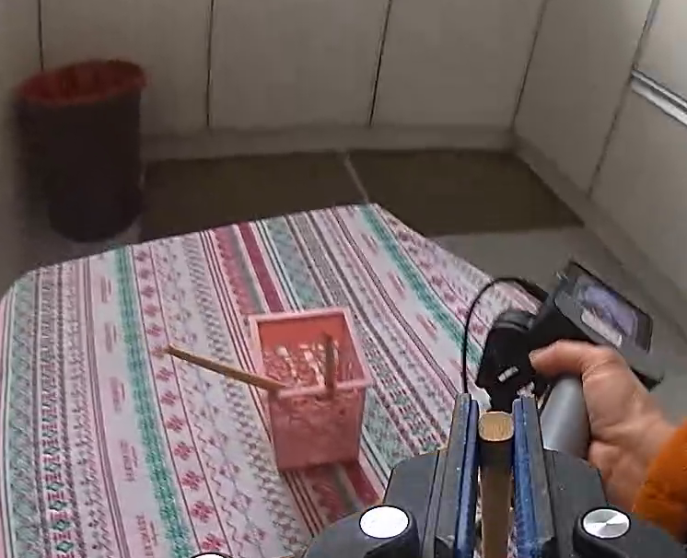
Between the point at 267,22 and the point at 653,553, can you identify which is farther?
the point at 267,22

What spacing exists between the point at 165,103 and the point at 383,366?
94.7cm

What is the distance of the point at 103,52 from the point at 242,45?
316 mm

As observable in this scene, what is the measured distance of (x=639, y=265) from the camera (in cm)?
104.8

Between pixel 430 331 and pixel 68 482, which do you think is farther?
pixel 430 331

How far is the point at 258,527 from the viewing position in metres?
0.382

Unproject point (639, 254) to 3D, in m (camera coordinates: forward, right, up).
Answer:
(1.030, 0.590, 0.050)

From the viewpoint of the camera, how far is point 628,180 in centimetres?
103.4

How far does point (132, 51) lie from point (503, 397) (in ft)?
3.594

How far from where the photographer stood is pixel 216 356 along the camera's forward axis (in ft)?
1.678

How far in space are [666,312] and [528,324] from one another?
823mm

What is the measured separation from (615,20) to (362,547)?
1213mm

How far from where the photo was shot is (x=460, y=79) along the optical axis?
133.2cm

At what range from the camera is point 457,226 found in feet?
3.947

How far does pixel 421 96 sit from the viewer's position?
1.342 m

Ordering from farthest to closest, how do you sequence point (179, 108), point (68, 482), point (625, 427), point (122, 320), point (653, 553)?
1. point (179, 108)
2. point (122, 320)
3. point (68, 482)
4. point (625, 427)
5. point (653, 553)

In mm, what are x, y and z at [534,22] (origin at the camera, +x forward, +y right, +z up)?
(1255, 445, 646)

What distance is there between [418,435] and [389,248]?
0.263 m

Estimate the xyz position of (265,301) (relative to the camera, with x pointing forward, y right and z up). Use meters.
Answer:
(0.571, -0.079, -0.022)

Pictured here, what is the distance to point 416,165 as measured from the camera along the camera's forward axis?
139.1cm

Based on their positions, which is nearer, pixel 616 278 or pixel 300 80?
pixel 616 278

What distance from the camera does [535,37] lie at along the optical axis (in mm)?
1285

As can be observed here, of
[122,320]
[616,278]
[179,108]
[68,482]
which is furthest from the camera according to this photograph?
[179,108]
